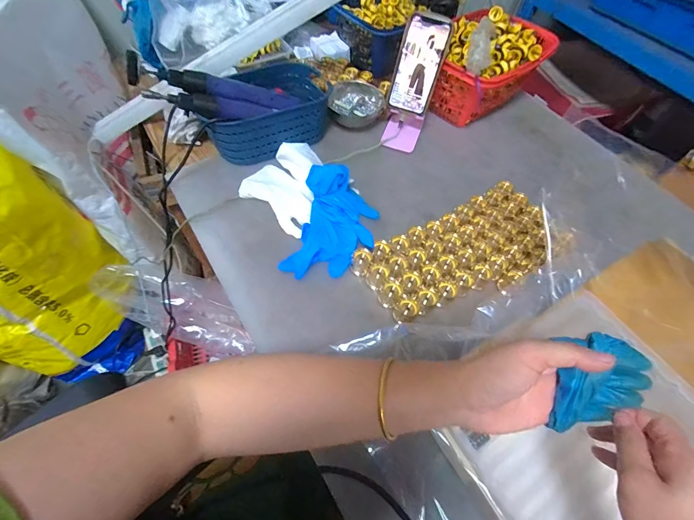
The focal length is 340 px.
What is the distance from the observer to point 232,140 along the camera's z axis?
0.548m

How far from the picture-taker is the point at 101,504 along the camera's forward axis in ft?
0.571

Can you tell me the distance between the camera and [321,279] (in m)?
0.480

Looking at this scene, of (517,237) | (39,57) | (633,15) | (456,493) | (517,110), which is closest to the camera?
(456,493)

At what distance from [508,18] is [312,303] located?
0.680m

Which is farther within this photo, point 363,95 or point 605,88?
point 605,88

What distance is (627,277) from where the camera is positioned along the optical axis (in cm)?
35.6

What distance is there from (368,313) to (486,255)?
0.201 meters

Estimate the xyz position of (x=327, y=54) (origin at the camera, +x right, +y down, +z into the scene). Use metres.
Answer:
(-0.044, -0.454, 0.747)

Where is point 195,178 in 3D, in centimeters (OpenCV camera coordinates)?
(-25.1, -13.5, 56.1)

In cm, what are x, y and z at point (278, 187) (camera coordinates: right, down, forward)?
(-11.0, -11.8, 54.9)

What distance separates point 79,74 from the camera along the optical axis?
684 millimetres

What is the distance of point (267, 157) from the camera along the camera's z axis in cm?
58.7

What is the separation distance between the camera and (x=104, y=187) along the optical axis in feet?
2.176

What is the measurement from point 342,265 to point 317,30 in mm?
635

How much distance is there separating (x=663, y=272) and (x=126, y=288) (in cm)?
104.5

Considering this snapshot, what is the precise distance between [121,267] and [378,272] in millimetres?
647

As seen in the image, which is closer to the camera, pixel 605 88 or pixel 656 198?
pixel 656 198

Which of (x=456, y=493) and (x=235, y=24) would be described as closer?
(x=456, y=493)

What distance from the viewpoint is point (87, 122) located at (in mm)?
730

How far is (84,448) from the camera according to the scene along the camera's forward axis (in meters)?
0.181

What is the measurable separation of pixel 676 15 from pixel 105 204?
5.527ft

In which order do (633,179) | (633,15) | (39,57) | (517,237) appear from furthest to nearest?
(633,15)
(633,179)
(39,57)
(517,237)
